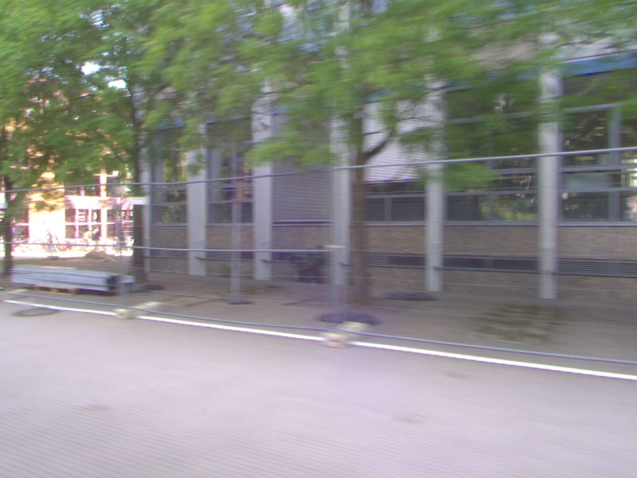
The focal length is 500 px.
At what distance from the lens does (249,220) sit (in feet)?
55.0

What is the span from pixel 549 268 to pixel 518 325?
5852 millimetres

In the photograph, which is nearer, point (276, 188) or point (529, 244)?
point (529, 244)

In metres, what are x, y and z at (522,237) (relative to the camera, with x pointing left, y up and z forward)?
(-5.04, 0.05, 13.02)

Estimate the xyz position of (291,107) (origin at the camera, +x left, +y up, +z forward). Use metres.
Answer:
(0.32, 1.46, 5.78)

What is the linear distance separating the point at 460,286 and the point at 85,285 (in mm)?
9255

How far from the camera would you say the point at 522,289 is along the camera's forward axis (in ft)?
42.7

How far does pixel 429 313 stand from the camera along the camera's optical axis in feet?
26.8

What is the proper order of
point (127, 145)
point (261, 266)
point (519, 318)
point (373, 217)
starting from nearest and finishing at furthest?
point (519, 318) < point (127, 145) < point (373, 217) < point (261, 266)

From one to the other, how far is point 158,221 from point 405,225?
31.9 ft

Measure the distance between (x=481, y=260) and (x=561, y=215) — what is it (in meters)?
2.12

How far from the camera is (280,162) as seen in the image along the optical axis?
545 centimetres

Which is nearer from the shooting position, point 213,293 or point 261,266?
point 213,293

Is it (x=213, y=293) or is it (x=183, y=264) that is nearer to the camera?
(x=213, y=293)

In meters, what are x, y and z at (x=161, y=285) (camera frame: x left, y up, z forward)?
(3.74, -1.06, 11.77)

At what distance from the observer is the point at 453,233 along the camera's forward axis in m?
13.7

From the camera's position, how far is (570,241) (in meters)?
12.5

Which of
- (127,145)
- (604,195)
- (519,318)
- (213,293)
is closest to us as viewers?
(519,318)

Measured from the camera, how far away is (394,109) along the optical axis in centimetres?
529

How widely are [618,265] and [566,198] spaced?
1829 mm

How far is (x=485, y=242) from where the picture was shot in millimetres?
13374

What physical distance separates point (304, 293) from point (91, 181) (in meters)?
4.66

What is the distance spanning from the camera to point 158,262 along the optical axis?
1850 centimetres
